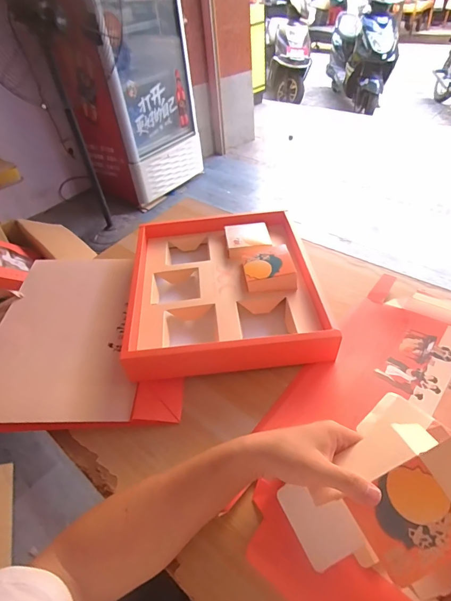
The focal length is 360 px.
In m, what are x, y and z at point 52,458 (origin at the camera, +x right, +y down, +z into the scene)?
(-0.644, 0.588, 1.359)

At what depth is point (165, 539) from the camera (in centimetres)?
38.0

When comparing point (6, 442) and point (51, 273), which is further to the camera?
point (6, 442)

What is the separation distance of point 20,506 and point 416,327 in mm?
1280

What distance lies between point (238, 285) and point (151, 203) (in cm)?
203.5

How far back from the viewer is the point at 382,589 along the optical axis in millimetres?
365

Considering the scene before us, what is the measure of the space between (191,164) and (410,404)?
8.082 feet

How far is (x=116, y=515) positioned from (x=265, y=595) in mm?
175

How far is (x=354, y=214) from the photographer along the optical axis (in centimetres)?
225.8

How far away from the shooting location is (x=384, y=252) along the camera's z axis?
1.988 meters

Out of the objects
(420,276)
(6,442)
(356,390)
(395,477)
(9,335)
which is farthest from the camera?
(420,276)

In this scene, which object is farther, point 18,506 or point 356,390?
point 18,506

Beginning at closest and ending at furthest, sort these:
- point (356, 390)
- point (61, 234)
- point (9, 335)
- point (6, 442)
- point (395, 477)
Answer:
point (395, 477) < point (356, 390) < point (9, 335) < point (6, 442) < point (61, 234)

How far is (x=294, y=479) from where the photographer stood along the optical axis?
37.0 centimetres

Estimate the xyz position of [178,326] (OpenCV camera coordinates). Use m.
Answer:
(-0.081, 0.045, 0.630)

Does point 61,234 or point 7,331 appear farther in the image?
point 61,234

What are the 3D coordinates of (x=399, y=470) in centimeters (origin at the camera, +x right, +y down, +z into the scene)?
(16.8, 16.4, 35.2)

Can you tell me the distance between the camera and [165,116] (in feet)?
7.682

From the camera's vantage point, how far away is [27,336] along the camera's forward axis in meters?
0.620

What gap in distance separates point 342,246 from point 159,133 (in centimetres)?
136.6

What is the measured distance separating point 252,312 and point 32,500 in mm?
1073

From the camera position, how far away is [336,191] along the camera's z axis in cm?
256.2

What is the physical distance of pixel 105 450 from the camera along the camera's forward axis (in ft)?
1.657
